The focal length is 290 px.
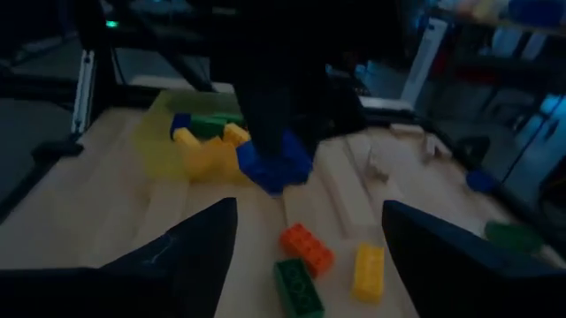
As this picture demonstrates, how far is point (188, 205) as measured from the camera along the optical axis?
391mm

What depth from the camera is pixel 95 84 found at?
0.527m

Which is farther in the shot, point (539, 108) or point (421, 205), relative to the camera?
point (539, 108)

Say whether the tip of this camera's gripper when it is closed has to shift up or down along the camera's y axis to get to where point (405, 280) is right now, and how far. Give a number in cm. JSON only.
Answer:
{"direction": "down", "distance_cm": 2.0}

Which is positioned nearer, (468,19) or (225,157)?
(225,157)

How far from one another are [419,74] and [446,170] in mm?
2533

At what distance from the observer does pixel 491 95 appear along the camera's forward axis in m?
3.283

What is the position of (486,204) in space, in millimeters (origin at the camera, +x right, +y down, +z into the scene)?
(348, 76, 494)

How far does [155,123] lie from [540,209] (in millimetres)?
2493

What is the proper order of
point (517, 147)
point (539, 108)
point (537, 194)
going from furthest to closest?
point (539, 108) > point (517, 147) > point (537, 194)

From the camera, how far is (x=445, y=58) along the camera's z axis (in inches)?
109.91

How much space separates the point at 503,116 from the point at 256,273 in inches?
158.95

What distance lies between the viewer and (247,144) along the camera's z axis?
163 mm

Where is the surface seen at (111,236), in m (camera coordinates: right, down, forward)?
(-0.204, 0.089, 0.333)

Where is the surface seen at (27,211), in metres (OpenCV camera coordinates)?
(-0.313, 0.062, 0.344)

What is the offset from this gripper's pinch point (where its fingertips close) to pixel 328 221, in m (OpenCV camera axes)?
(0.049, 0.067, 0.296)

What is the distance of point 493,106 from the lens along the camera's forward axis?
3351mm

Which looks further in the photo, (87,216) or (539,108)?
(539,108)

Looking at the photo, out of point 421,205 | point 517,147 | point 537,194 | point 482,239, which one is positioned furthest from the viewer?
point 517,147

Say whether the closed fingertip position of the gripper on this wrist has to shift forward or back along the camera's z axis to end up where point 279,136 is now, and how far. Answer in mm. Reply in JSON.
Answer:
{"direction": "forward", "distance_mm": 38}

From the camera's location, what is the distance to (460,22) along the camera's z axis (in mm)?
2560

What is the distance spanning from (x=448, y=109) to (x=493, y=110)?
24.50 inches

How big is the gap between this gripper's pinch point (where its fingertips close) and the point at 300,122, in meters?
0.089

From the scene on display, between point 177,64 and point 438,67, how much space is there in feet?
9.779

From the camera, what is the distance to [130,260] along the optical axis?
0.061 m

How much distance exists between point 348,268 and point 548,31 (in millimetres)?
3482

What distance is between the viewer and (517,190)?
2123mm
